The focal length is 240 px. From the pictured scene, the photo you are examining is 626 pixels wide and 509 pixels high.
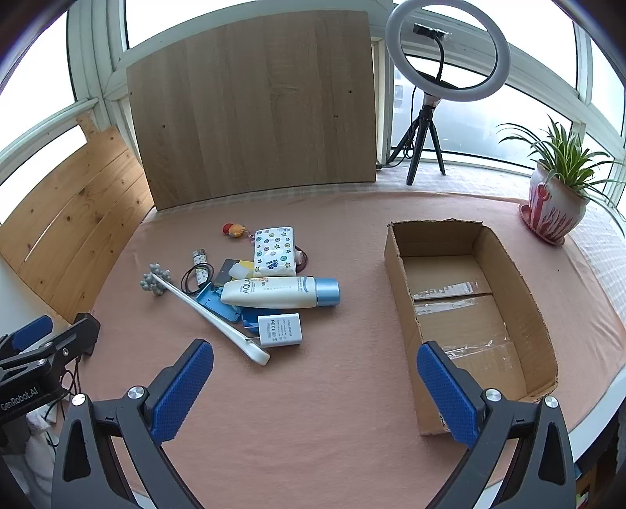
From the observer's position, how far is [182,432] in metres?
0.201

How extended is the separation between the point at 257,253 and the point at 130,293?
0.264m

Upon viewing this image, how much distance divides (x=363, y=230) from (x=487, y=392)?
14.03 inches

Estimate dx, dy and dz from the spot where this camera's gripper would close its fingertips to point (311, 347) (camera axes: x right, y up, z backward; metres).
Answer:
(-0.004, -0.051, -0.142)

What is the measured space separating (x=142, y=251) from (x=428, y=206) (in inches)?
23.60

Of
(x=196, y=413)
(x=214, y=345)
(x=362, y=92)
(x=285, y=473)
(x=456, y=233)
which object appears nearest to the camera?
(x=285, y=473)

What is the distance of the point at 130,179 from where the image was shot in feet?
1.523

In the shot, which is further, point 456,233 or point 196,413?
point 456,233

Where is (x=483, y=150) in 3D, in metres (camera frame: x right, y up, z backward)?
(0.552, 0.393, -0.570)

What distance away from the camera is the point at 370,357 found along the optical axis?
25.6cm

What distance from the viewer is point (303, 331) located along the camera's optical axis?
0.286m

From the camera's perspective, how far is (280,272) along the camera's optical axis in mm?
307

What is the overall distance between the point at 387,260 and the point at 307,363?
0.581ft

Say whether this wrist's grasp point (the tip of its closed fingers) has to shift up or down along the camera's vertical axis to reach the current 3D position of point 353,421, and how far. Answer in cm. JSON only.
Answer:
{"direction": "down", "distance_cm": 11.6}

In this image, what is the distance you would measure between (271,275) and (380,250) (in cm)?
17.0

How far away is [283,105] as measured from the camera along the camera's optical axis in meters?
0.401

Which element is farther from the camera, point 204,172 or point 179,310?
point 204,172

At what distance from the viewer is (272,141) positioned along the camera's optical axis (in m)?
0.448

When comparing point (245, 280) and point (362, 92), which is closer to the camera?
point (245, 280)

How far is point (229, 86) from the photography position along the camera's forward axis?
0.363 meters

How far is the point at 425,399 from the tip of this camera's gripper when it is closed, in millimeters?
148

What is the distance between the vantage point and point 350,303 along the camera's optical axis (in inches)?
12.04

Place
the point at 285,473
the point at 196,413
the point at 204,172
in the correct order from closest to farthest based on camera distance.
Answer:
1. the point at 285,473
2. the point at 196,413
3. the point at 204,172

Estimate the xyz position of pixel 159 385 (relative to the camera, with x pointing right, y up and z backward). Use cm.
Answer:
(-5.6, -4.1, -6.7)

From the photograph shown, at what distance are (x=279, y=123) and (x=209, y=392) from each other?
48.3cm

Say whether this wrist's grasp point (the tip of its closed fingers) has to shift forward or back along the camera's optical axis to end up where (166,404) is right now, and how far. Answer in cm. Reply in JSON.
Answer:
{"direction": "back", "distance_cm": 6.7}

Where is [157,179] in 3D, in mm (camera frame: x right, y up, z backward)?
(-386, 226, -472)
